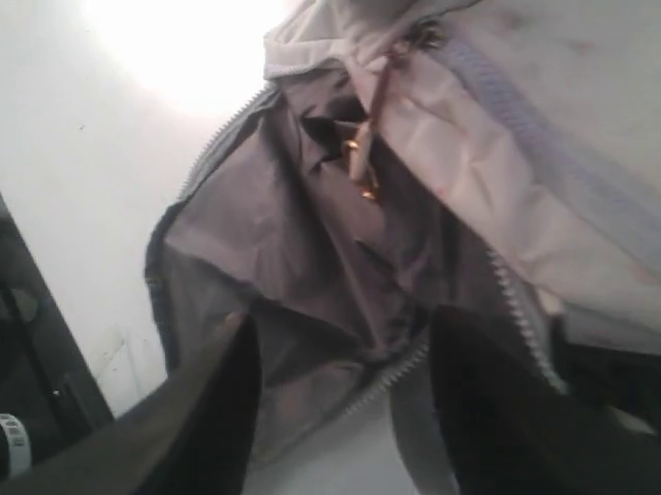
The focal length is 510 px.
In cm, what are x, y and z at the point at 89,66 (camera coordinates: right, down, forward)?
(-23.4, -15.4, 50.1)

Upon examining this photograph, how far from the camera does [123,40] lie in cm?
48.7

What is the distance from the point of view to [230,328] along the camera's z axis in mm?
108

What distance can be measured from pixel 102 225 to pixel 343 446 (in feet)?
0.865

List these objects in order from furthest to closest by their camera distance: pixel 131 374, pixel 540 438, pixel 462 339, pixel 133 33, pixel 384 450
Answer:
pixel 133 33
pixel 131 374
pixel 384 450
pixel 462 339
pixel 540 438

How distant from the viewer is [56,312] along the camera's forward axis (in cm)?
39.6

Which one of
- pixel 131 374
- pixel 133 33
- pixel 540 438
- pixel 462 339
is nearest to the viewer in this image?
pixel 540 438

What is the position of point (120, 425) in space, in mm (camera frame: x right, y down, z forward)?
(-31, 30, 75)

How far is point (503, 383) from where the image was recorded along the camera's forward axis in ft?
0.271

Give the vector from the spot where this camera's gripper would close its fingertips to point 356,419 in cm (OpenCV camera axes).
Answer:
(1.2, 6.5, 13.8)

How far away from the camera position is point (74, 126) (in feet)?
1.565

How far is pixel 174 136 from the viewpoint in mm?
401

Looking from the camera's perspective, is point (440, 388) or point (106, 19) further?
point (106, 19)

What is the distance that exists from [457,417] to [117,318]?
319 mm

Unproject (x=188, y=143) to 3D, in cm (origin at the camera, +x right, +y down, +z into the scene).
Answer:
(-10.7, -6.1, 38.9)

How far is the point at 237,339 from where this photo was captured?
102mm

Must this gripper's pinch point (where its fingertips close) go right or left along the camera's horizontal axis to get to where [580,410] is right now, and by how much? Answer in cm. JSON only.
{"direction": "right", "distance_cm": 3.5}

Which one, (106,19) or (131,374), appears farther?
(106,19)

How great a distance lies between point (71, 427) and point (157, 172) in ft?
0.610

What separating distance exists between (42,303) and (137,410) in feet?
1.261

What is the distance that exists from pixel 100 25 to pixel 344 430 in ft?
1.528

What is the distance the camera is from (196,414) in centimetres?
7.8

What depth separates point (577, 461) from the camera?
60mm

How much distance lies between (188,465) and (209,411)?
0.012 m

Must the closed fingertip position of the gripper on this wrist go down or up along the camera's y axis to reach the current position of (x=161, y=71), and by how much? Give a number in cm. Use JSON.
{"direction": "up", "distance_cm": 16.5}

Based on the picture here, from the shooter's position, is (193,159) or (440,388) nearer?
(440,388)

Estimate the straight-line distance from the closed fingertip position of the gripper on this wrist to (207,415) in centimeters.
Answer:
4.3
